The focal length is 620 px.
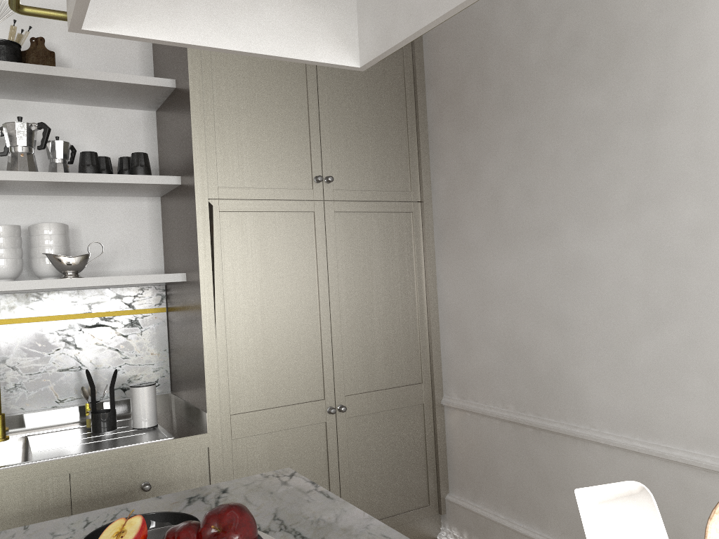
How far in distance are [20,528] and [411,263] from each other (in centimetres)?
183

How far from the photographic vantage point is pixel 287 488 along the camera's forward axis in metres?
1.35

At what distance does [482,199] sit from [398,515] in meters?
1.36

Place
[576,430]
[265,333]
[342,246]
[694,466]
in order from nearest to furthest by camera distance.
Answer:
[694,466], [576,430], [265,333], [342,246]

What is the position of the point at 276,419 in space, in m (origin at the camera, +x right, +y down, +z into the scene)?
(-0.31, 0.57, 2.37)

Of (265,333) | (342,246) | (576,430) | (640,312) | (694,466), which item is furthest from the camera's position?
(342,246)

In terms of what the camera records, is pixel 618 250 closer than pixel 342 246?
Yes

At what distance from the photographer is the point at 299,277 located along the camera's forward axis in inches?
96.4

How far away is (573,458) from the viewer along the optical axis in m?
2.13

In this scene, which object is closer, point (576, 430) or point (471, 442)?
point (576, 430)

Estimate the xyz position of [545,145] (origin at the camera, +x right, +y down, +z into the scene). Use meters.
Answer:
(0.65, -0.43, 2.18)

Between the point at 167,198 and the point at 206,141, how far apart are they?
426 mm

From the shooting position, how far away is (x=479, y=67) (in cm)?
245

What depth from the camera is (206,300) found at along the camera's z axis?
2230mm

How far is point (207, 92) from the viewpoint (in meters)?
2.28

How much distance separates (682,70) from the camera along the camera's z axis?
1.73 meters

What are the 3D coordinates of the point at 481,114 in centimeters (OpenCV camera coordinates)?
(48, -61, 245)

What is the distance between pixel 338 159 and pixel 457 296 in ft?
2.49

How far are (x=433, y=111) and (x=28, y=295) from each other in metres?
1.82

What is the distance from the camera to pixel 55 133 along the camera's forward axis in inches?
98.1

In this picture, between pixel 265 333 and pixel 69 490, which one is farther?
pixel 265 333

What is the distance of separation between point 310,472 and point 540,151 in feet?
4.89

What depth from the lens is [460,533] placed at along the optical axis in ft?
8.69
